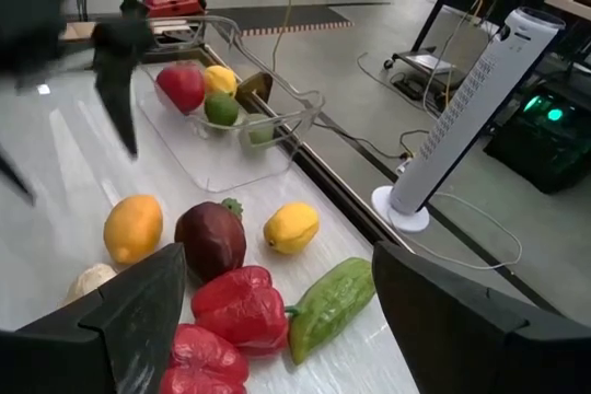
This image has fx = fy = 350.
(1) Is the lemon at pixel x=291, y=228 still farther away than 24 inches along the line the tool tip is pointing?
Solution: no
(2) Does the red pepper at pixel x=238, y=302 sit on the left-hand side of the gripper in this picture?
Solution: yes
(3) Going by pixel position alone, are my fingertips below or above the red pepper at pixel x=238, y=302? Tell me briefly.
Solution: In the 2D image, the fingertips are above the red pepper at pixel x=238, y=302.
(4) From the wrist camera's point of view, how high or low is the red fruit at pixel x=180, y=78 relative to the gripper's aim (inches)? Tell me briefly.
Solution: Should be 1.6 inches up.
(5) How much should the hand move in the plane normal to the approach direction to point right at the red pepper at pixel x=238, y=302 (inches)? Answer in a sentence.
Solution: It's 0.7 inches to the left and 4.9 inches down in the gripper's frame.
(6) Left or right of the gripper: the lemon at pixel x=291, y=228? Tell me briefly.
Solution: Right, no doubt.
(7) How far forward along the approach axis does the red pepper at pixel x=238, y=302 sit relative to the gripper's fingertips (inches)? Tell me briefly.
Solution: Approximately 5.7 inches.
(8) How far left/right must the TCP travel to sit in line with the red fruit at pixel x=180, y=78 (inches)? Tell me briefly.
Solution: Close to 4.1 inches to the left.
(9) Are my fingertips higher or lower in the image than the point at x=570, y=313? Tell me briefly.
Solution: The fingertips are higher in the image.
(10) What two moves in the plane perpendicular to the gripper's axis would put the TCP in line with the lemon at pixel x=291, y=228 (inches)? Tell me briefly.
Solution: Go 1.4 inches to the right and 4.1 inches down.
